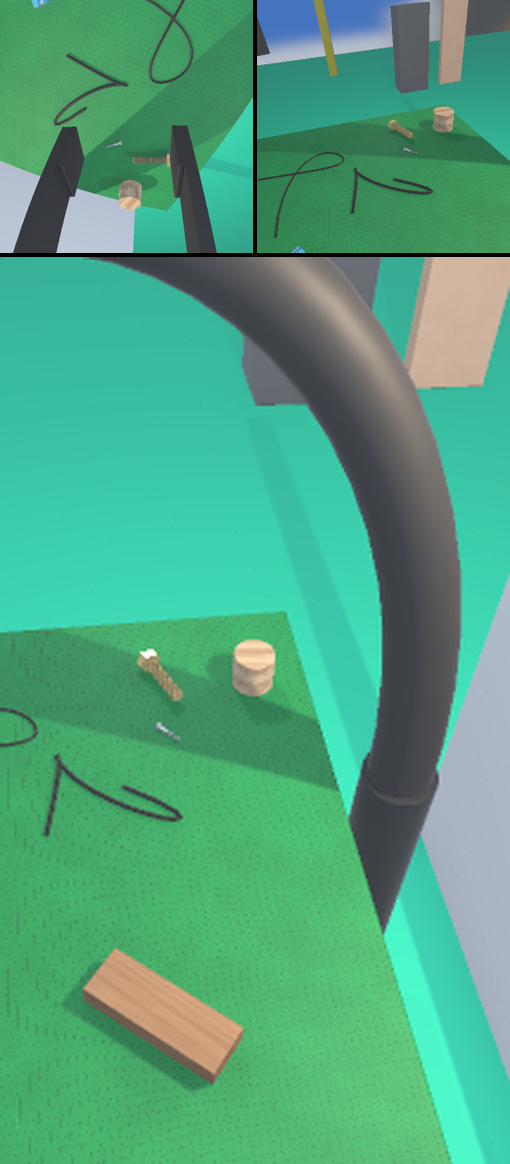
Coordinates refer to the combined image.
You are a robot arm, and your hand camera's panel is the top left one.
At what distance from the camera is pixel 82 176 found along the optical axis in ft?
1.694

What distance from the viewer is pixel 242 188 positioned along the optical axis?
1432 mm

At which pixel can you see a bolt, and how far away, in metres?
[114, 144], 0.440 metres

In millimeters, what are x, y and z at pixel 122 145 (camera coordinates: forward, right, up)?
(448, -9, -39)

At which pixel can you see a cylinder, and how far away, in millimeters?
(130,195), 471 millimeters

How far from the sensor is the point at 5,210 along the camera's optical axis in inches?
28.49

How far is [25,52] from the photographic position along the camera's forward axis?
13.62 inches

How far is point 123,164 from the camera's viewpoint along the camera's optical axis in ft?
1.571

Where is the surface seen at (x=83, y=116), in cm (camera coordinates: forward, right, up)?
(41.4, -8.0, 1.7)

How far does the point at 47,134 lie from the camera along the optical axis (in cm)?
44.8

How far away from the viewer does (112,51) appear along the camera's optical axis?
0.335 meters

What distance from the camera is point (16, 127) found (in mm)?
447
